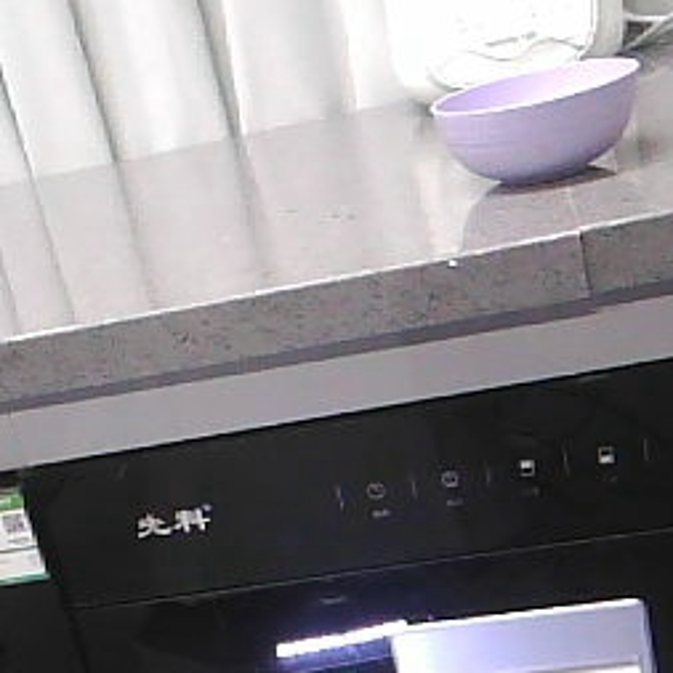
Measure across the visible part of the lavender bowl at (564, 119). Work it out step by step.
Physical span ≈ 11.3 cm
Edge pixels: (450, 146), (632, 104)
Span in the image = √((632 - 450)² + (146 - 104)²) = 187 px
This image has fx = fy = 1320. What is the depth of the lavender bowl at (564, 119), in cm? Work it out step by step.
Distance from the camera = focal length · physical span / span in the image = 1320 · 11.3 / 187 = 79.8 cm
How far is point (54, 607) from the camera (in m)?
0.893
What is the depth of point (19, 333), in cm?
81.9
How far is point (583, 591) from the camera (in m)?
0.841
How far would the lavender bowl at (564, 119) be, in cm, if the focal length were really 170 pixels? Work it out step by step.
Distance from the camera = focal length · physical span / span in the image = 170 · 11.3 / 187 = 10.3 cm
